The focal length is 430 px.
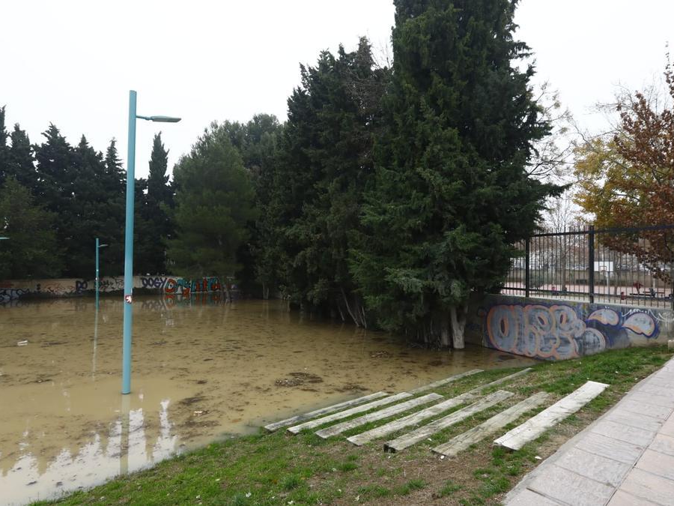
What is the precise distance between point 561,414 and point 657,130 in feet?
35.0

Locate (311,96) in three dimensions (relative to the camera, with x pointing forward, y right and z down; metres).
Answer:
(21.06, -1.20, -7.68)

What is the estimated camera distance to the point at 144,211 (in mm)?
40437

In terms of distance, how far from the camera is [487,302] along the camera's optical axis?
13.3m

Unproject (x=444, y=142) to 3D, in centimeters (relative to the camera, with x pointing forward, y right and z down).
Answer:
(1185, 304, -312)

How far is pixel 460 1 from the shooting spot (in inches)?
510

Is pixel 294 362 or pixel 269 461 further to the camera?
pixel 294 362

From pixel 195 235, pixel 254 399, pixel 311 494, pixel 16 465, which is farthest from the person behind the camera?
pixel 195 235

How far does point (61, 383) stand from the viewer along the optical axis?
10.3m

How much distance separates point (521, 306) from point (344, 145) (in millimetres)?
9700

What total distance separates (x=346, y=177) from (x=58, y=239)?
29.3 metres

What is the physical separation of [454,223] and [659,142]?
6.43m

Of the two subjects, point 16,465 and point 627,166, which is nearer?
point 16,465

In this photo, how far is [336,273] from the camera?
17802mm

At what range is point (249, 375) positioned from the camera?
1093 centimetres

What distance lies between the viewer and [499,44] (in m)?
13.1

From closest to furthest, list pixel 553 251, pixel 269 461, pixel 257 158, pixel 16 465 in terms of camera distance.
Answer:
pixel 269 461 → pixel 16 465 → pixel 553 251 → pixel 257 158

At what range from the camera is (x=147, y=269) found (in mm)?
40135

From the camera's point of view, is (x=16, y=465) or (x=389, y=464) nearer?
(x=389, y=464)

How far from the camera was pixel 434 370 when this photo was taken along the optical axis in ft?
36.3

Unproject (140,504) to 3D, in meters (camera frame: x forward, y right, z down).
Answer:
(4.15, -1.84, 2.37)

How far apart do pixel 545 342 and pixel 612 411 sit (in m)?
7.09

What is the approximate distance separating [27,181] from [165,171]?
35.2 feet
